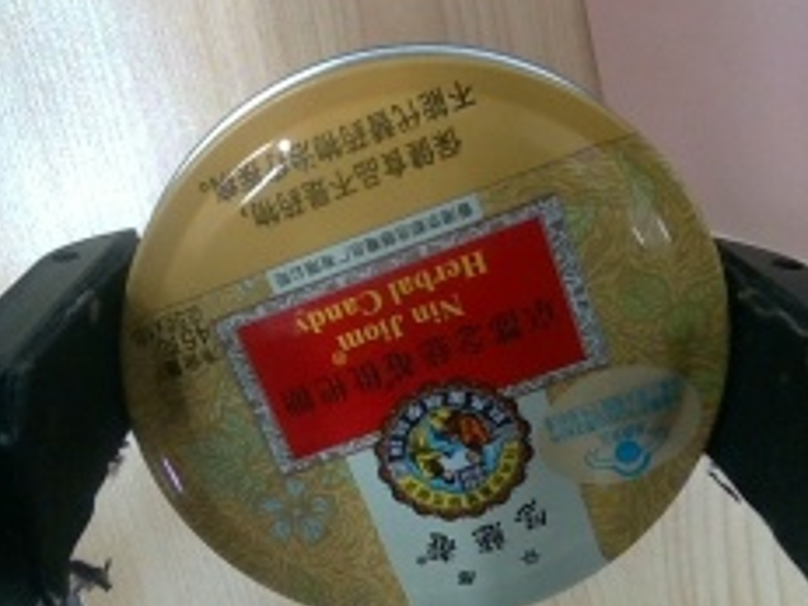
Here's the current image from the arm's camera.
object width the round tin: 6.4 centimeters
